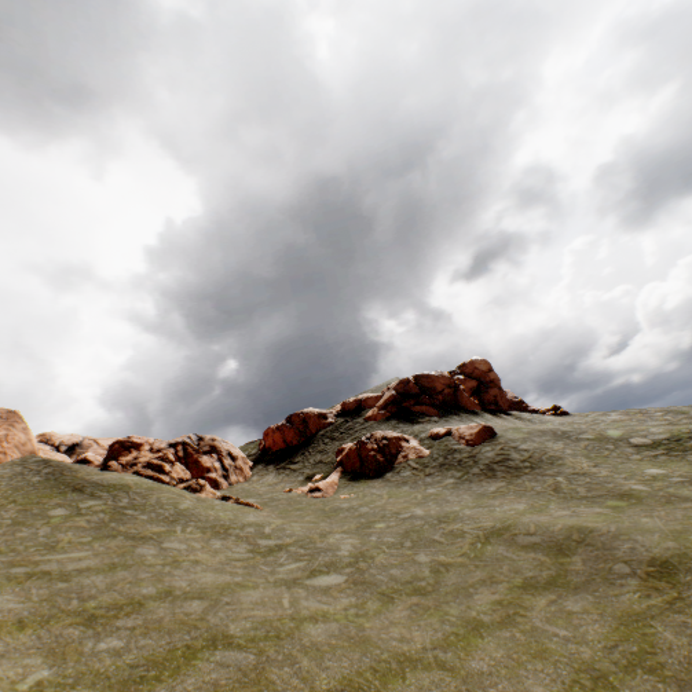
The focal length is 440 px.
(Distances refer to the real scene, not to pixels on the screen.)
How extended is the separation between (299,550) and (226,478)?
2071 centimetres

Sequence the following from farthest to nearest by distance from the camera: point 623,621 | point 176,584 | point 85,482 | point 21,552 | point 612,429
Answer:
1. point 612,429
2. point 85,482
3. point 21,552
4. point 176,584
5. point 623,621

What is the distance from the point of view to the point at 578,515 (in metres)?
19.5

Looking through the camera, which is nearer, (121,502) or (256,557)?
(256,557)

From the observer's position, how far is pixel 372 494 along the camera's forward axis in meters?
28.4

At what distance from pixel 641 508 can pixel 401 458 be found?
1634 centimetres

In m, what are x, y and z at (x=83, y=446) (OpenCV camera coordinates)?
(-40.03, 15.84, 64.82)

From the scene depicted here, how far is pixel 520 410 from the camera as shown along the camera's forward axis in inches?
2089

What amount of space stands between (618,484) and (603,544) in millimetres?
9224

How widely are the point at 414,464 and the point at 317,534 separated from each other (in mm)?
13129

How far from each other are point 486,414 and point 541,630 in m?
33.1

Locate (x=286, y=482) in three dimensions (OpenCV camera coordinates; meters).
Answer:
(-5.00, 11.73, 35.95)

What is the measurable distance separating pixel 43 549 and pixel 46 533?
6.62ft

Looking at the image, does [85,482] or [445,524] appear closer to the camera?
[445,524]

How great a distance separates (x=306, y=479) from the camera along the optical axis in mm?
35133

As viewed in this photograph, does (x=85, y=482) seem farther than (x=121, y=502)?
Yes

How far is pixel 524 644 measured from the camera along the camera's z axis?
10867mm

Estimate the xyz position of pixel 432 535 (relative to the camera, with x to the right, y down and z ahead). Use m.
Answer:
(3.87, 8.71, 19.30)

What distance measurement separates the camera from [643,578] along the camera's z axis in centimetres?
1336

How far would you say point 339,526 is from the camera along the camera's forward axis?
72.8 ft

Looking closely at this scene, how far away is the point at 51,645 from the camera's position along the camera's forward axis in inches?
383

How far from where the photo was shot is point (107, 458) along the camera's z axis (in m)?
36.8

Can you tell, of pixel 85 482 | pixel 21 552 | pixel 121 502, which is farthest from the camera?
pixel 85 482
